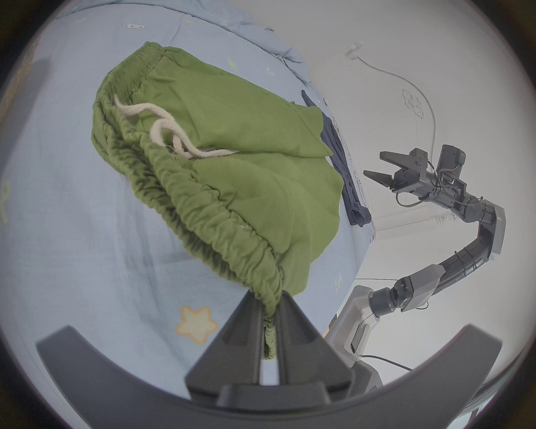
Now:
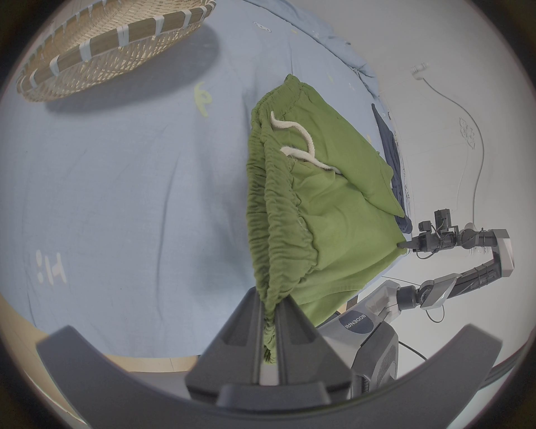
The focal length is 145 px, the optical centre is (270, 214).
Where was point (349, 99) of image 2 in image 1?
[262, 85]
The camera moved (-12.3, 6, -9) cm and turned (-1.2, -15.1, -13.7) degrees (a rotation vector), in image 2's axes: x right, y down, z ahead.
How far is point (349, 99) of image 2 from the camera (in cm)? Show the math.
Match in image 1: (262, 85)
Lens distortion: too large to triangulate
Depth by eye ≈ 35.2 cm
